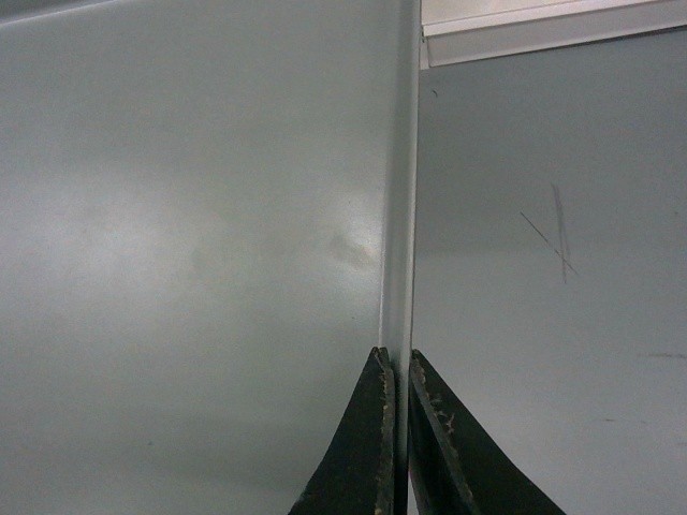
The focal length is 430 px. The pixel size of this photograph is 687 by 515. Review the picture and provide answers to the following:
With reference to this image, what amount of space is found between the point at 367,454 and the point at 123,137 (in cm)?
13.4

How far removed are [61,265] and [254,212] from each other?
69 millimetres

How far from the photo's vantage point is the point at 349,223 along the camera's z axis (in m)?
0.12

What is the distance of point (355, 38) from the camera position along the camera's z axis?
0.14 meters

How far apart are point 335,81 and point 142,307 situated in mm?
88

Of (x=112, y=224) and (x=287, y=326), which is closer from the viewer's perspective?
(x=287, y=326)

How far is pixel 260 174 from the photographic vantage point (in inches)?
4.97

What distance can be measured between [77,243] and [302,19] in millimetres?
104

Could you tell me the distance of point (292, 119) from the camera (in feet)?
0.42

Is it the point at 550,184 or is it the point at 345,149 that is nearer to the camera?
the point at 345,149

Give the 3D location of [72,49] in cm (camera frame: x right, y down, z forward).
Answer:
(-11.1, -8.7, 17.1)

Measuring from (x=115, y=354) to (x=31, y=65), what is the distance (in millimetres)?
139

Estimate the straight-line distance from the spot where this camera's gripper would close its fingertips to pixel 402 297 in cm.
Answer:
2.5

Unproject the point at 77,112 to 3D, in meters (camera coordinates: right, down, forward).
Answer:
(-0.101, -0.057, 0.158)

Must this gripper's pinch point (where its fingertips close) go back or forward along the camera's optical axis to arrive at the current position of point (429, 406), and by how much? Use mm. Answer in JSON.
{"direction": "back", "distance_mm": 25}

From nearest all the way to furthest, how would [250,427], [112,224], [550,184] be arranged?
[250,427]
[112,224]
[550,184]

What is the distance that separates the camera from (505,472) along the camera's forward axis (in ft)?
0.21

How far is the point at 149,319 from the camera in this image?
0.398 feet

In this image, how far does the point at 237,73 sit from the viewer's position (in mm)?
141

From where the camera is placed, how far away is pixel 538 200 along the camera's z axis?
3.480 ft

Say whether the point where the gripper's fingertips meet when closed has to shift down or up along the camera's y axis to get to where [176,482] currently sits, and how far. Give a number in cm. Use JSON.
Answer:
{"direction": "down", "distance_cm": 3.0}

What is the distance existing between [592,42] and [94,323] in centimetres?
150.3

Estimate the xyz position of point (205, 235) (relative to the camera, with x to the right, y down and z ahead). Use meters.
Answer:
(-0.042, -0.009, 0.125)

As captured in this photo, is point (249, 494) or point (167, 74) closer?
point (249, 494)

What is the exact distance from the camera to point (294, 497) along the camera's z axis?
98 mm

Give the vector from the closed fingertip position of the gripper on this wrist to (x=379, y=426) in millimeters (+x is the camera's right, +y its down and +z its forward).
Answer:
(-4, 4, -28)

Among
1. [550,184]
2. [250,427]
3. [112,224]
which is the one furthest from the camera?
[550,184]
